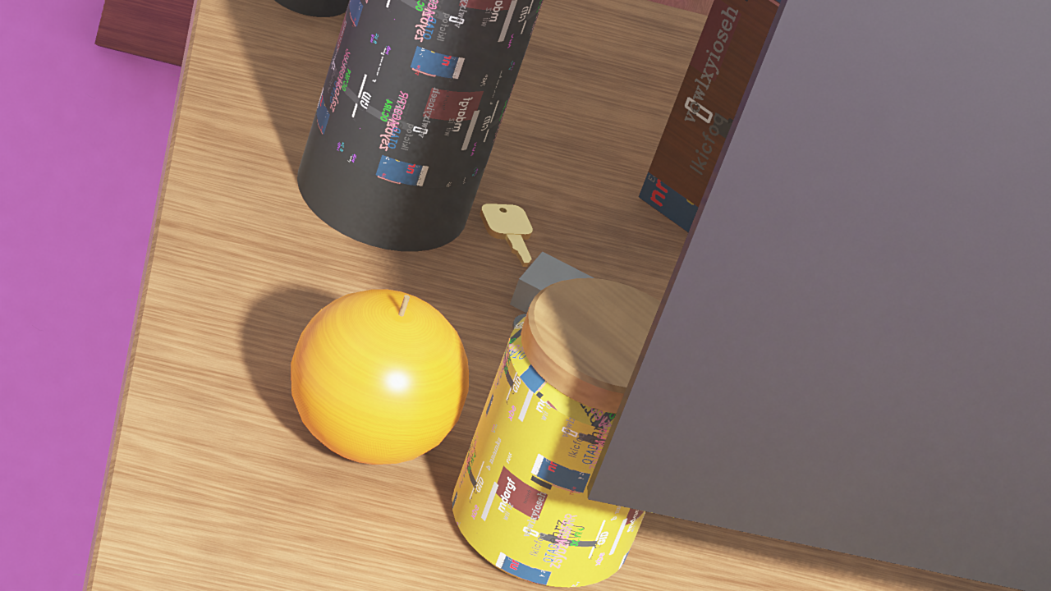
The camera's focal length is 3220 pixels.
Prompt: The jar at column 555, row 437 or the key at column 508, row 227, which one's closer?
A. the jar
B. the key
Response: A

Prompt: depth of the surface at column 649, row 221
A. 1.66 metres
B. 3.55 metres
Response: A

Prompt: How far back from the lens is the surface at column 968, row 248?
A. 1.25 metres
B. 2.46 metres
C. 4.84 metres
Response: A

